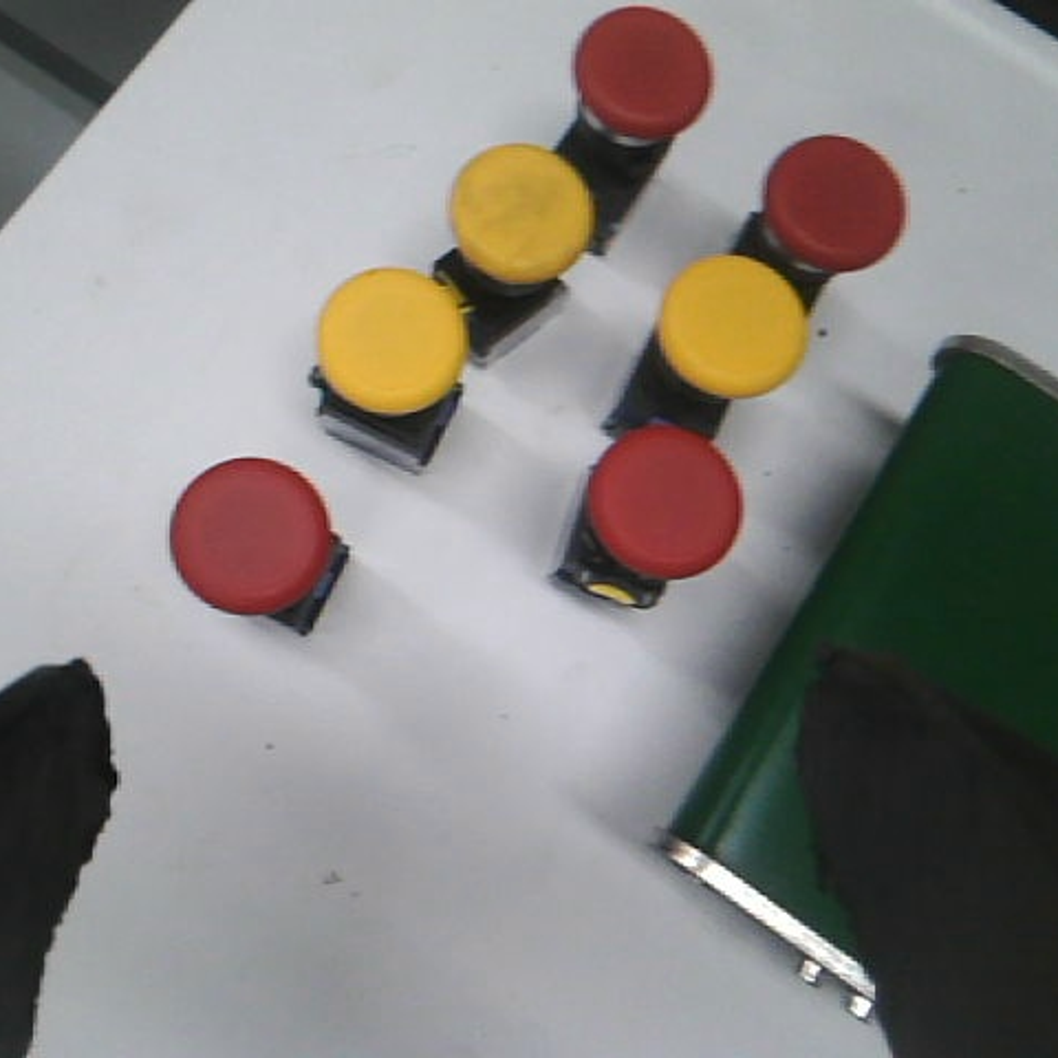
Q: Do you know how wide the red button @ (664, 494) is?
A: Somewhere near 3.8 cm.
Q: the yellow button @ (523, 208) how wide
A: Probably around 3.6 cm.
